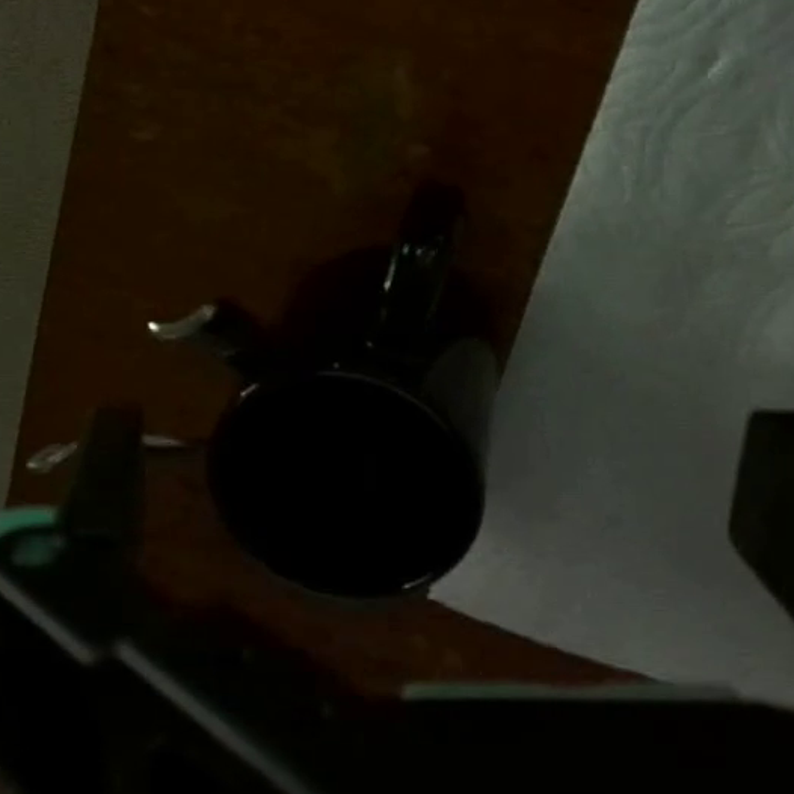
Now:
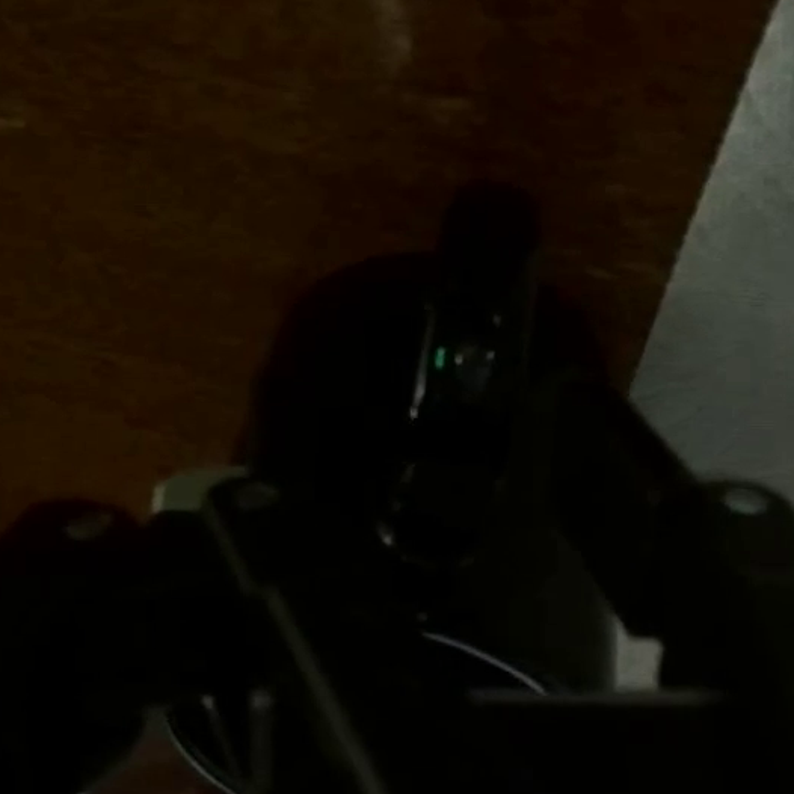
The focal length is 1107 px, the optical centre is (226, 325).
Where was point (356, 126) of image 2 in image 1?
[362, 157]
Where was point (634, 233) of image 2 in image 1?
[518, 243]
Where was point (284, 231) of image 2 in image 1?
[306, 225]
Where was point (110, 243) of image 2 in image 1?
[191, 225]
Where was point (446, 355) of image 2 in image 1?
[411, 248]
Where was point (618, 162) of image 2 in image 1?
[511, 194]
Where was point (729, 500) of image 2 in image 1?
on the gripper
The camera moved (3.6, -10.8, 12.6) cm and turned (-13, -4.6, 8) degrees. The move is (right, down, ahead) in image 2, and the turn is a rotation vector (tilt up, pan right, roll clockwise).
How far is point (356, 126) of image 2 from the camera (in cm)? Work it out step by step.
Match in image 1: (362, 157)
Lens distortion: small
Corrected for the turn = (362, 157) rotated by (13, 4.6, -8) degrees = (420, -143)
Parallax in y = -143 - 126 = -269 px
Pixels from centre = -143 - 325 = -468 px
Depth = (focal length · move down - pixels from centre · move ahead) / parallax = (1107 · (-10.8) - (-468) · 12.6) / (-269) = (-11955.6 - (-5896.8)) / (-269) = -6058.8 / (-269) = 22.5 cm
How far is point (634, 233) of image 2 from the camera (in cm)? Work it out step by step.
Match in image 1: (518, 243)
Lens distortion: small
Corrected for the turn = (518, 243) rotated by (13, 4.6, -8) degrees = (599, -74)
Parallax in y = -74 - 233 = -307 px
Pixels from centre = -74 - 325 = -399 px
Depth = (focal length · move down - pixels from centre · move ahead) / parallax = (1107 · (-10.8) - (-399) · 12.6) / (-307) = (-11955.6 - (-5027.4)) / (-307) = -6928.2 / (-307) = 22.6 cm
